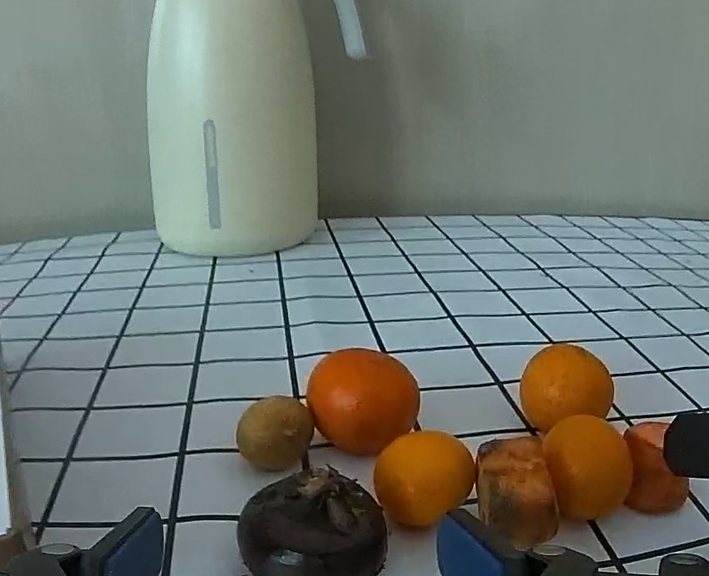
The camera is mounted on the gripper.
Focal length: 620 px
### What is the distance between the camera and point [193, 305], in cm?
approximately 37.5 cm

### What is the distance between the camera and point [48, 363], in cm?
approximately 29.9 cm

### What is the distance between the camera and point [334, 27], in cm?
approximately 54.6 cm

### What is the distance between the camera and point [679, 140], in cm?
approximately 62.9 cm

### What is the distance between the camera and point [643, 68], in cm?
approximately 60.0 cm

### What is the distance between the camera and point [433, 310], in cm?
approximately 37.2 cm

